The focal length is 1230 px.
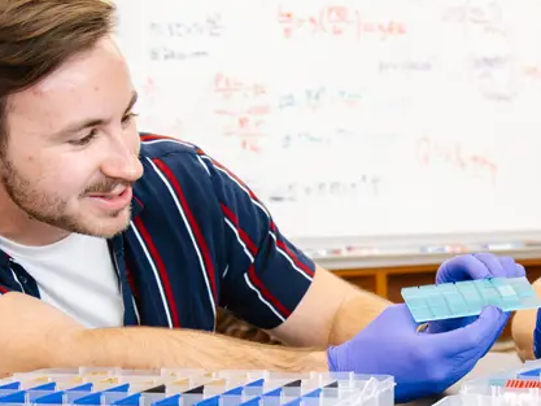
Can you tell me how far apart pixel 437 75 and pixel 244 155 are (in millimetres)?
686

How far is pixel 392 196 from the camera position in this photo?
11.2ft

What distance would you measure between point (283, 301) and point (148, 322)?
22cm

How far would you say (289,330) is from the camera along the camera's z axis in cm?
183

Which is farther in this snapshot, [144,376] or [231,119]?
[231,119]

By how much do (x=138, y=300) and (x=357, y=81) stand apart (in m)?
1.75

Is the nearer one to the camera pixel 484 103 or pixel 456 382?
pixel 456 382

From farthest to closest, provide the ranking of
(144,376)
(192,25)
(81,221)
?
1. (192,25)
2. (81,221)
3. (144,376)

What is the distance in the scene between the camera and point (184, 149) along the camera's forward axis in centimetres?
180

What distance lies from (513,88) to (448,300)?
2.55 meters

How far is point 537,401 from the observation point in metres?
0.99

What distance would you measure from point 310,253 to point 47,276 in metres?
1.61

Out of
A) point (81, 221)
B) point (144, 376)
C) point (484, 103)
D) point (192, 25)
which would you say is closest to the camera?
point (144, 376)

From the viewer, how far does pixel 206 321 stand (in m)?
1.76

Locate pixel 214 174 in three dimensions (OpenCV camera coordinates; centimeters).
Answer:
(-8, -4, 179)

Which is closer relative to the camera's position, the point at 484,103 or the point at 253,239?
the point at 253,239

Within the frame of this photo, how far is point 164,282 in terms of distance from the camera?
1.70 m

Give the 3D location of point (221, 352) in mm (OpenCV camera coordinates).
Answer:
(-54, 167, 1390)

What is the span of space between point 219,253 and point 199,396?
0.77 meters

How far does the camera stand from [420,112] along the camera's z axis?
346cm

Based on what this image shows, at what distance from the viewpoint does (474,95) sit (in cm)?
357

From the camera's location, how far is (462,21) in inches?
139

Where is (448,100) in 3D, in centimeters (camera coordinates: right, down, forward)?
(51, -29, 352)
